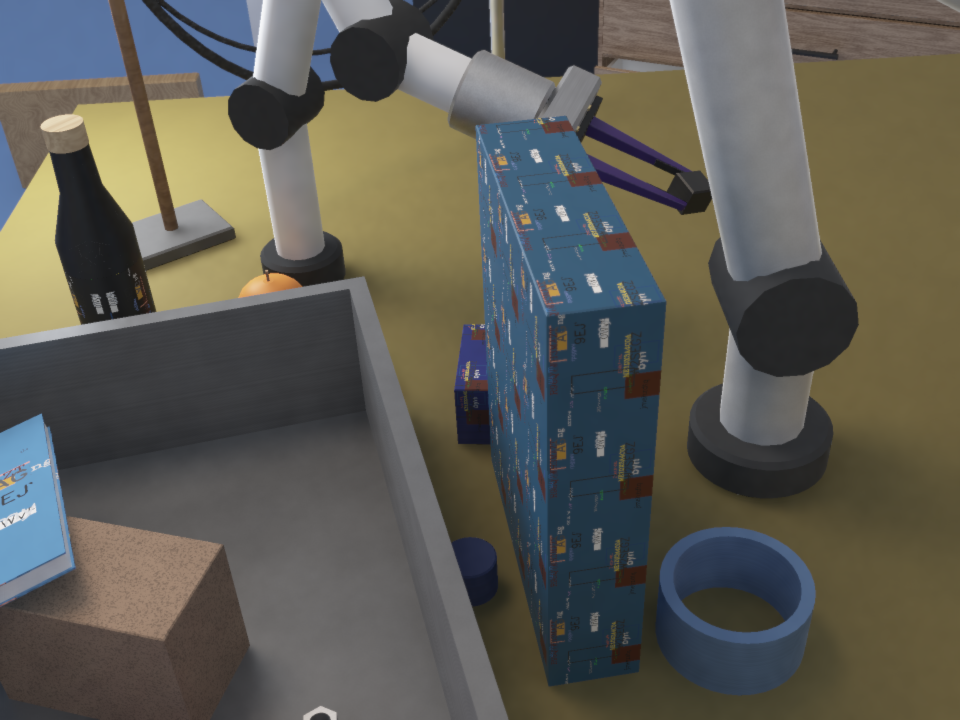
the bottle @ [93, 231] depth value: 82.1 centimeters.
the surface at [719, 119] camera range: 62.8 centimeters.
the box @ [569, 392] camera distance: 52.3 centimeters.
